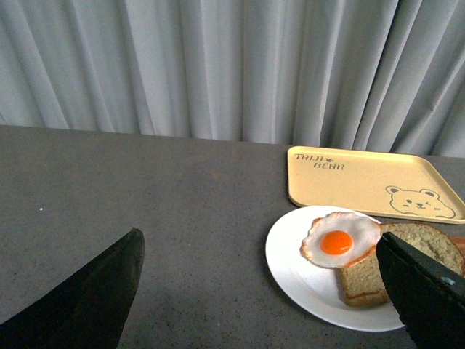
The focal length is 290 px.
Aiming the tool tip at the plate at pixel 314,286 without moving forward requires 9.3 centimeters to the right and 22.6 centimeters down.
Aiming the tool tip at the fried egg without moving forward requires 14.0 centimeters to the right and 19.7 centimeters down.
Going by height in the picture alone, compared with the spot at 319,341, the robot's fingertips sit higher.
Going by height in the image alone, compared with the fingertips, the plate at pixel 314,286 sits lower.
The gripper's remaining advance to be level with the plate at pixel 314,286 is 16.6 centimeters.
